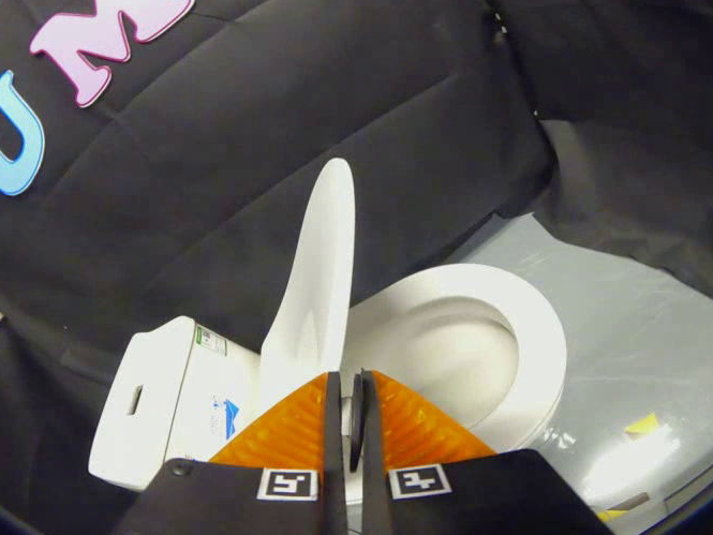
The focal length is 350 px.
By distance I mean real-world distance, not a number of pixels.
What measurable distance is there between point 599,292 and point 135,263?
1155 millimetres

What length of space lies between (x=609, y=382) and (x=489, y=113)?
0.735 meters

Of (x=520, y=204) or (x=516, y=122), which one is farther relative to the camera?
(x=520, y=204)

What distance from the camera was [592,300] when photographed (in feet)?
2.301

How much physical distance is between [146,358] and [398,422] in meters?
0.554

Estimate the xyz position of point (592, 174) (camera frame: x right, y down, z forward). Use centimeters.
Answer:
(62.7, -26.3, 74.5)

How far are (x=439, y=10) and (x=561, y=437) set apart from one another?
1.038 meters

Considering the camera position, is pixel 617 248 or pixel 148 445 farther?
pixel 617 248

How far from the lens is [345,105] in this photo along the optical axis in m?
0.628

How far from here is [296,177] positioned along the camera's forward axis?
710mm

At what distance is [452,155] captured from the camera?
0.739m

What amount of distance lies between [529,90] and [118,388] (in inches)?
45.70

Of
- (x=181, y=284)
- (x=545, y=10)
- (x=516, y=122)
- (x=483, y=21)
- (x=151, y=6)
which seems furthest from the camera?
(x=181, y=284)

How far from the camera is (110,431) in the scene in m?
0.388

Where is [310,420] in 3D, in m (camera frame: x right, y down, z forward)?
(-0.015, 0.059, 0.106)

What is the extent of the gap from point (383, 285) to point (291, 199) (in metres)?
0.375

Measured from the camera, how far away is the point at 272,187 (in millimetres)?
715

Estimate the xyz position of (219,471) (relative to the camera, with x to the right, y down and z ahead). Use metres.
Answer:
(-0.033, 0.059, 0.068)

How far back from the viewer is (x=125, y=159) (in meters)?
0.608

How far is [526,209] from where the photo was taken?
94.0cm

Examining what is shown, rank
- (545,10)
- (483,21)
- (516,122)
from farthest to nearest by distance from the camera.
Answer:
(516,122)
(483,21)
(545,10)

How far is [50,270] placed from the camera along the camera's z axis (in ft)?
2.415

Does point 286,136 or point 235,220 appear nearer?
point 286,136
